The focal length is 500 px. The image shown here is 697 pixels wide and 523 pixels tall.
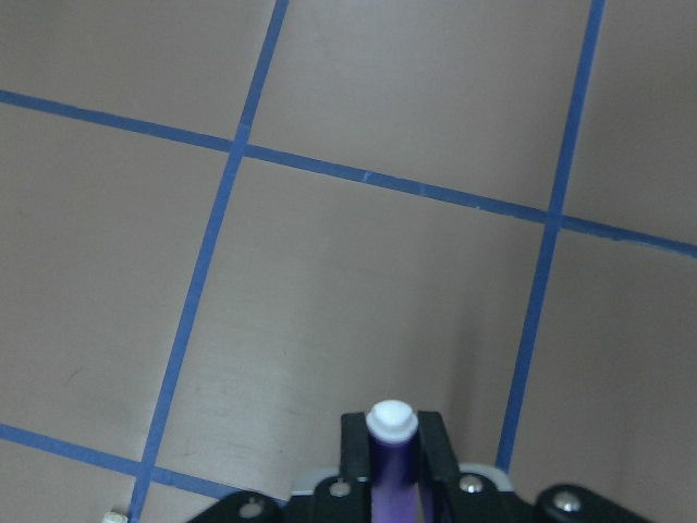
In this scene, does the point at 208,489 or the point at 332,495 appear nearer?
the point at 332,495

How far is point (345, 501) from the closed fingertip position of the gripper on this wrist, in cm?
5.4

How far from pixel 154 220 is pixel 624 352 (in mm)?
355

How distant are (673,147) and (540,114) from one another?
0.10 m

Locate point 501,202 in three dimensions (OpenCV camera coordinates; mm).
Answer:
(110, -43, 374)

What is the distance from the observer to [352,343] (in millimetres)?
362

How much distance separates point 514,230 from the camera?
0.37 metres

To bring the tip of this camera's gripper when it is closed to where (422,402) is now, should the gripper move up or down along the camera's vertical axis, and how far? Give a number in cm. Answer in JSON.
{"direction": "down", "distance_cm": 4.1}

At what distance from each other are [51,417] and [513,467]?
0.33 metres

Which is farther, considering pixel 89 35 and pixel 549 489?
pixel 89 35

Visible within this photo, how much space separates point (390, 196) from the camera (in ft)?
1.24

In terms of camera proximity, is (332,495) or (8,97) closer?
(332,495)

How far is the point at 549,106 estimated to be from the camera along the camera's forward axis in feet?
1.26

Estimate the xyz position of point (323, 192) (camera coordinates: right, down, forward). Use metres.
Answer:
(-0.022, -0.051, 0.378)

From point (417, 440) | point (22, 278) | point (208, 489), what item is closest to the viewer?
point (417, 440)

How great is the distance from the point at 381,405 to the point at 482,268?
243mm

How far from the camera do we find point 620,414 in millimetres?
350

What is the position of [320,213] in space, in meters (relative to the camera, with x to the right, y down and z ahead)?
(-0.024, -0.036, 0.376)

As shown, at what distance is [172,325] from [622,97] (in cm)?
37.9

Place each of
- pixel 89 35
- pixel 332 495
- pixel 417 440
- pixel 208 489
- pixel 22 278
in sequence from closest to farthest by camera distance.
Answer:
1. pixel 332 495
2. pixel 417 440
3. pixel 208 489
4. pixel 22 278
5. pixel 89 35

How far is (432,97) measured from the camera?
0.39 m

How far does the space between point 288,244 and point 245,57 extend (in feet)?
0.51

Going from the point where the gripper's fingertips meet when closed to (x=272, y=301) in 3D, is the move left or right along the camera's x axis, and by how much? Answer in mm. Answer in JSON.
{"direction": "left", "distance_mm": 71}

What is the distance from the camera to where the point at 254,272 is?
371mm

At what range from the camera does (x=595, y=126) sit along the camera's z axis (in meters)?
0.38

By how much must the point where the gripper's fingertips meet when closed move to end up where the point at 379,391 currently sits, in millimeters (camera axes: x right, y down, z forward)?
(7, 34, 196)

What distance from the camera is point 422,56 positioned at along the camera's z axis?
0.39 m
